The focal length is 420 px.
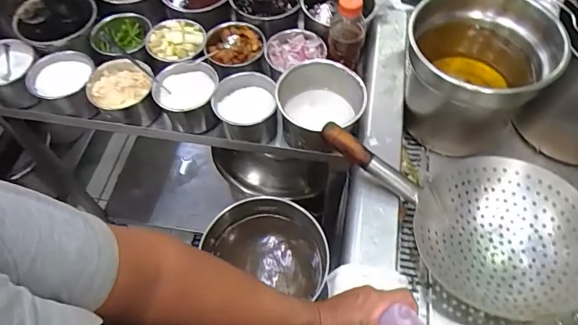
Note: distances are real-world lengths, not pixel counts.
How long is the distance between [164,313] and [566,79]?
2.316 feet

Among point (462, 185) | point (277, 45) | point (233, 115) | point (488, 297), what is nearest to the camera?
point (488, 297)

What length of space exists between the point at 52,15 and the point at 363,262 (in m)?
0.77

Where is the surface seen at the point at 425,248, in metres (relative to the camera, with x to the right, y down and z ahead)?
(0.205, 0.129, 0.625)

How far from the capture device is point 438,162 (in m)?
0.76

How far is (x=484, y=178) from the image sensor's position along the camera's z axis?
691 millimetres

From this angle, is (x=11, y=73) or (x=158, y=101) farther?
(x=11, y=73)

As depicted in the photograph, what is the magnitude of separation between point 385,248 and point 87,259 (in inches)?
17.21

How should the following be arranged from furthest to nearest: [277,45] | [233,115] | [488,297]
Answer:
[277,45] → [233,115] → [488,297]

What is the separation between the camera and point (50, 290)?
0.30 metres

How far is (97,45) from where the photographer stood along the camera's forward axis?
837mm

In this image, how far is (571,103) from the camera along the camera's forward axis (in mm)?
703

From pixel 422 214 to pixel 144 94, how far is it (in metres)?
0.55

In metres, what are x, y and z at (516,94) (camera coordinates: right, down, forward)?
(0.328, -0.097, 0.597)

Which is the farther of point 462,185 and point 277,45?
point 277,45

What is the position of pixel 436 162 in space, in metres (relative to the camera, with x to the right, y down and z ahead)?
(0.269, -0.001, 0.762)

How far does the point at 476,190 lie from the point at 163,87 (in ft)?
1.91

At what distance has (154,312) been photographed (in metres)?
0.41

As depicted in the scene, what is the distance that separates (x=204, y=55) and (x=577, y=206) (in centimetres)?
68.6

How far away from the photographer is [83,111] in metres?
0.81

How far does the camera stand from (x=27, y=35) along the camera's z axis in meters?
0.86

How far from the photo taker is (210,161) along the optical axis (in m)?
1.45

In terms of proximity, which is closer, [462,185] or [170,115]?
[462,185]
